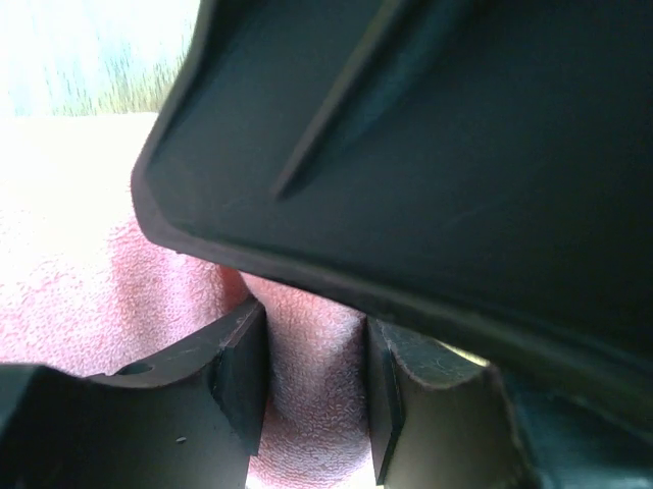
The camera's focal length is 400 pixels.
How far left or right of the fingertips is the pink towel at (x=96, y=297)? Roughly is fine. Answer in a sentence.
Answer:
That's 6 cm to the left.
